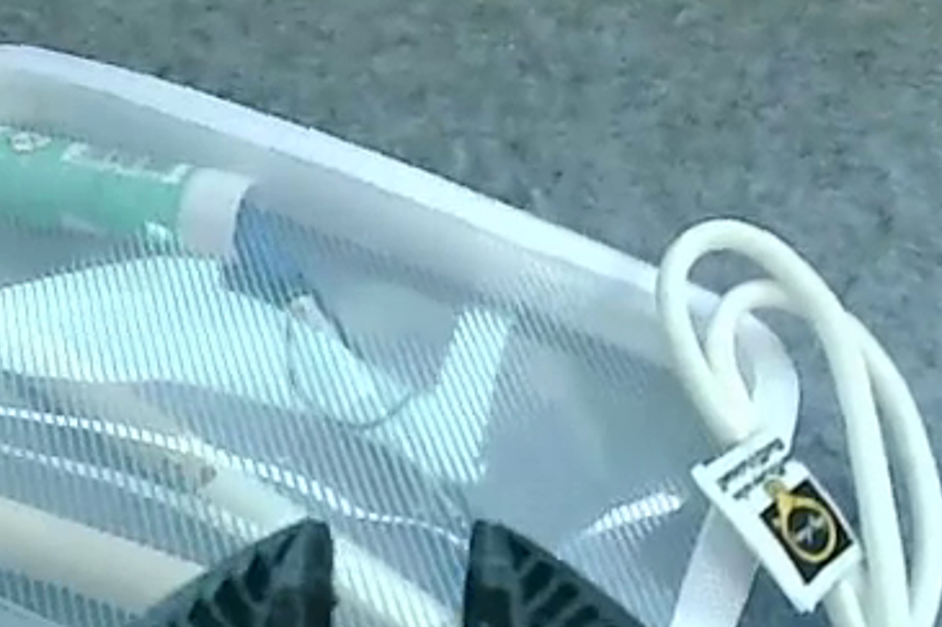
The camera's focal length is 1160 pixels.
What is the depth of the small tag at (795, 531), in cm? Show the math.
True size ≈ 3.0 cm
Opposite edges: (731, 452), (838, 584)
Size in pixels = √((838 − 731)² + (584 − 452)²) = 170 px
Depth = focal length × true size ÷ size in pixels = 1160 × 3.0 ÷ 170 = 20.5 cm
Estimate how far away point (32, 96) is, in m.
0.303
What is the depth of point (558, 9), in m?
0.340
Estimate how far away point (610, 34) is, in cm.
33.4
